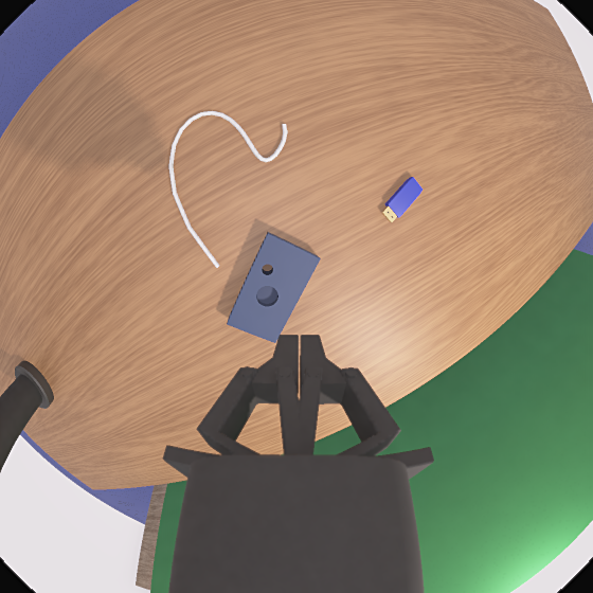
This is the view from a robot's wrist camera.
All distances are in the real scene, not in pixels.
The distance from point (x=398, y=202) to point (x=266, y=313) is 16.4 centimeters.
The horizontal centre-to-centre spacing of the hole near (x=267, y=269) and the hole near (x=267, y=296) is 2.4 centimeters.
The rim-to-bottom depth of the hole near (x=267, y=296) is 0.6 centimeters.
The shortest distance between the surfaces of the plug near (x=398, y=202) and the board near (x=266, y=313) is 7.5 centimeters.
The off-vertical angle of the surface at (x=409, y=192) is 89 degrees.
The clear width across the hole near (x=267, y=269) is 1.0 centimeters.
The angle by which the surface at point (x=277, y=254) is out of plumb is 90 degrees.
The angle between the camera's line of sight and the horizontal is 68 degrees.
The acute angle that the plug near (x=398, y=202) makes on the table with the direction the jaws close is 48 degrees.
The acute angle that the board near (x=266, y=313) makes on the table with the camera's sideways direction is 63 degrees.
